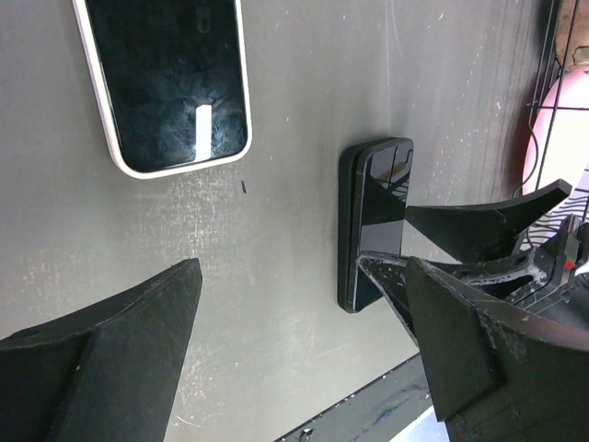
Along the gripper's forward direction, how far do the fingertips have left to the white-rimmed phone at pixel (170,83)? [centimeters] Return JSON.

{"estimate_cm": 8.1}

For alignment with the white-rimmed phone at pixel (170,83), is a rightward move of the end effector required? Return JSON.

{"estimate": false}

